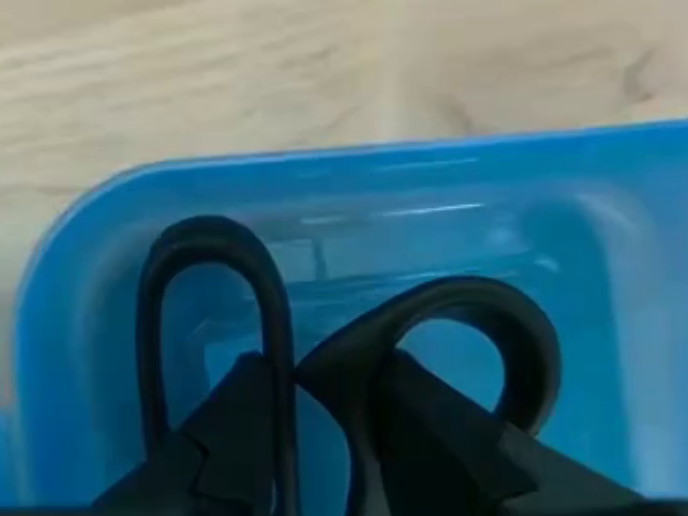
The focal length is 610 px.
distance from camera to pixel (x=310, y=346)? 114 mm
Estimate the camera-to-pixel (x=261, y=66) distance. 120 mm
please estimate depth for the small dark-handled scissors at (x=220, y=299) 111 mm
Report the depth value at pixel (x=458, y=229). 125 mm
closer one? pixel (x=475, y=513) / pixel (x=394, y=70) pixel (x=475, y=513)
